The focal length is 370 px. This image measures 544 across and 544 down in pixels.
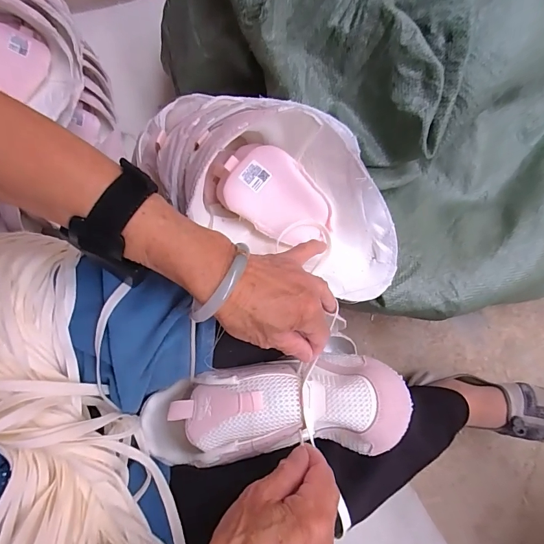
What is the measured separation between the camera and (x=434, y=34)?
1.694 feet

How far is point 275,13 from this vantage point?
0.45 m

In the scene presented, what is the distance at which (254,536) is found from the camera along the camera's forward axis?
23.6cm

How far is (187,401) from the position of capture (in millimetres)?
330

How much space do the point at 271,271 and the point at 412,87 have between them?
0.41 metres

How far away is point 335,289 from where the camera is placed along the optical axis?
0.36 meters

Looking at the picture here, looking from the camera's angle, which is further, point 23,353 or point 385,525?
point 385,525

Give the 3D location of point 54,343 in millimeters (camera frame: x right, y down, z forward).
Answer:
(-177, 58, 303)

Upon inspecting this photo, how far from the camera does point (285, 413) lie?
321 millimetres

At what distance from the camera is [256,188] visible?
0.39 meters

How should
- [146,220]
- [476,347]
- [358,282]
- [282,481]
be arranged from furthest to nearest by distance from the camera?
[476,347]
[358,282]
[282,481]
[146,220]

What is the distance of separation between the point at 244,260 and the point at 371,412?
0.558 feet

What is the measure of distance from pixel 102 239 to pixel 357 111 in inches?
19.08

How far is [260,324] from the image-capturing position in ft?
0.88

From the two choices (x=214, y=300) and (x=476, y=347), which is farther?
(x=476, y=347)

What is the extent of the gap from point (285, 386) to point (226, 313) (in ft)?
0.35

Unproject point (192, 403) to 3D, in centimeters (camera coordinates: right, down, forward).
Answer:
(-7.0, 11.6, 32.9)

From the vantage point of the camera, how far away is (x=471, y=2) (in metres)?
0.49

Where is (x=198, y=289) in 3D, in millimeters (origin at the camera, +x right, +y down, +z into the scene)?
(-50, 12, 254)

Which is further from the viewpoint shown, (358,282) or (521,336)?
(521,336)

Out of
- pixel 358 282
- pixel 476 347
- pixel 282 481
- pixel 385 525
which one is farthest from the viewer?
pixel 476 347

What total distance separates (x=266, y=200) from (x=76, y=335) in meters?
0.22

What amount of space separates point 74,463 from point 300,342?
19.7 centimetres
